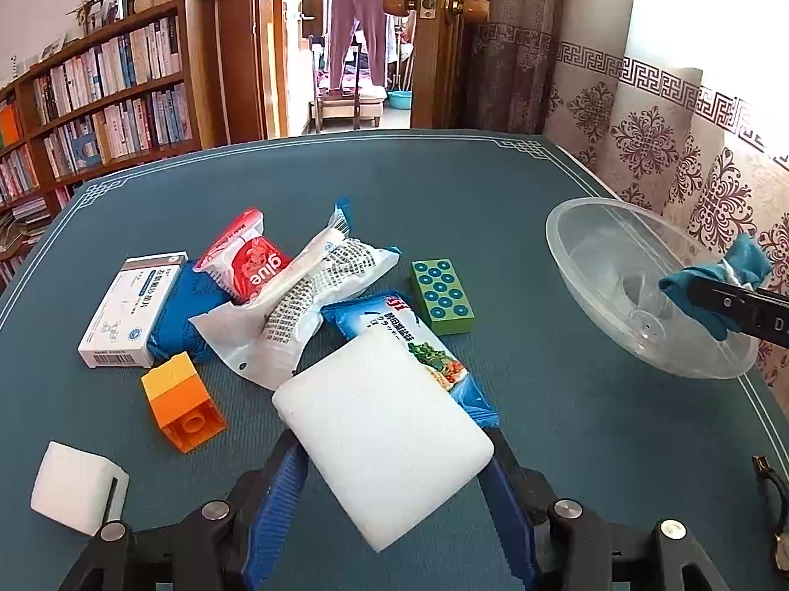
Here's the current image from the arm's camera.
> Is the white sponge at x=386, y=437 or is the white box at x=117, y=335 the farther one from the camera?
the white box
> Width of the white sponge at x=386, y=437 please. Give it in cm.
4 centimeters
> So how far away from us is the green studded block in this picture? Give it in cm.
24 centimeters
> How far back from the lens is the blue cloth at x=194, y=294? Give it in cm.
23 centimeters
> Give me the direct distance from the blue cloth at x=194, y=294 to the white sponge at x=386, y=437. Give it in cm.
19 centimeters
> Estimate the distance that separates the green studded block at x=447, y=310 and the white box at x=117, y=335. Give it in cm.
22 centimeters
